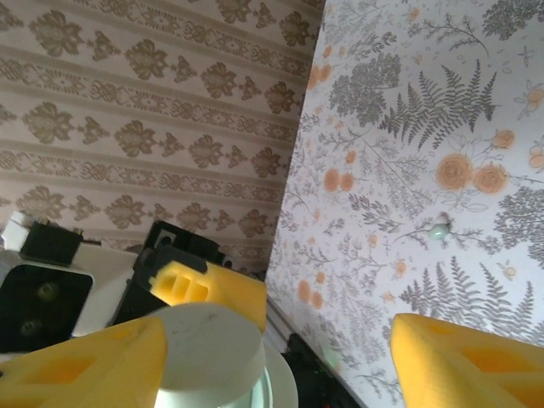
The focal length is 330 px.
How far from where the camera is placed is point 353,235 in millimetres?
495

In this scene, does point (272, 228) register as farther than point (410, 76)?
Yes

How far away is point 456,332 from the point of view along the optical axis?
0.250ft

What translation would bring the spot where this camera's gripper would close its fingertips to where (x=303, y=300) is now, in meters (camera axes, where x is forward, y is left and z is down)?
(0.500, -0.050, 0.137)

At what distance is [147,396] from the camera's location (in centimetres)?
8.2

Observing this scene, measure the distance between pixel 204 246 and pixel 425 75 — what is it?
1.171ft

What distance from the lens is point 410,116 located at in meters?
0.424

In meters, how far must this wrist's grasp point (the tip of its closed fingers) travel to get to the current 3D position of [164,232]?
0.132

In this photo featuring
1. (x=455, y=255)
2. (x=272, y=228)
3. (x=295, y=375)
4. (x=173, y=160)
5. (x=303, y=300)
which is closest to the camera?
(x=455, y=255)

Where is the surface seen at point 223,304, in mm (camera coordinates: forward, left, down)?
(146, 23, 45)

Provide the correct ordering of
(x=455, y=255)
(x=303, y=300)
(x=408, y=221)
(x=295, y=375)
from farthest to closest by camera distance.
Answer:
(x=303, y=300)
(x=295, y=375)
(x=408, y=221)
(x=455, y=255)

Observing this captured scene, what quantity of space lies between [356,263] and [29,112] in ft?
1.878

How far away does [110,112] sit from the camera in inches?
23.03

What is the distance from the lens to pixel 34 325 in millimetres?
153

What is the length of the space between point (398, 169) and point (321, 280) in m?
0.226

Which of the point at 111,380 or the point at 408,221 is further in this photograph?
the point at 408,221

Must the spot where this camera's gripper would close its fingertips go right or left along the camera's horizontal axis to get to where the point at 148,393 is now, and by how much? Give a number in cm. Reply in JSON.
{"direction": "left", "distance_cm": 3.3}

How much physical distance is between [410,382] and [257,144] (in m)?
0.665

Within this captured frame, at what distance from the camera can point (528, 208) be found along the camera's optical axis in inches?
11.65

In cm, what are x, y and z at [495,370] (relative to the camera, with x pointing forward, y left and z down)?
(6.9, -4.6, 3.5)

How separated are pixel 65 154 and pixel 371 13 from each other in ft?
1.831

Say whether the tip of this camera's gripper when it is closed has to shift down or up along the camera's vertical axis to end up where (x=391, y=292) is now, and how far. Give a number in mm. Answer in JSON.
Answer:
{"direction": "down", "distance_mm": 78}

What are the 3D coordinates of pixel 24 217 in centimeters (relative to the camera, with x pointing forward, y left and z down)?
(17.3, 13.2, 0.7)

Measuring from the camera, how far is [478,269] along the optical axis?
329 millimetres

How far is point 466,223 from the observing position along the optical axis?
0.346 metres

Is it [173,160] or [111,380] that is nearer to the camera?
[111,380]

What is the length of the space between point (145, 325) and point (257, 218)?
2.244ft
